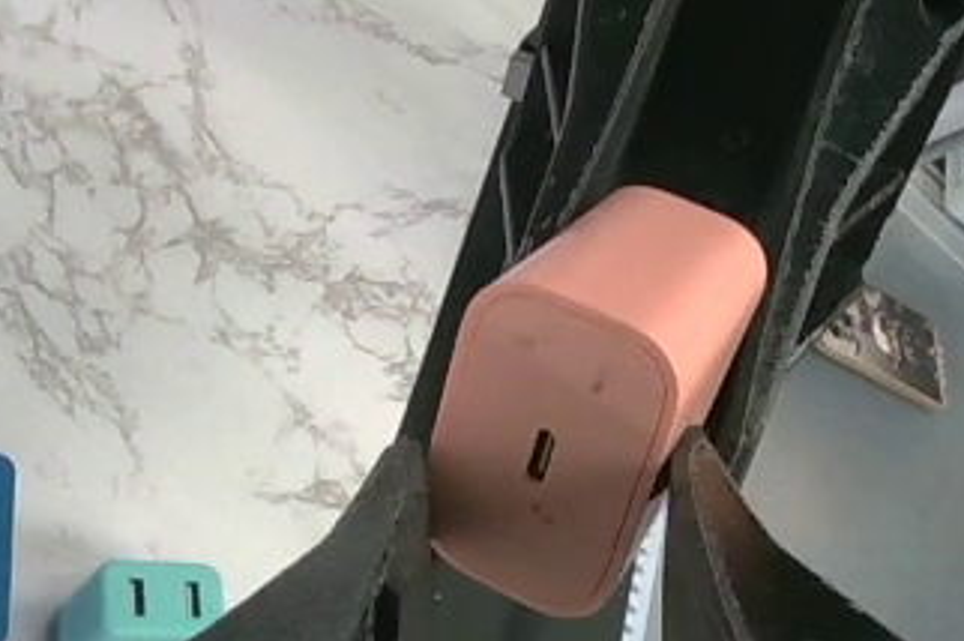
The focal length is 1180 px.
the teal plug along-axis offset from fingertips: 0.075m
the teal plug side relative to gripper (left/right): left
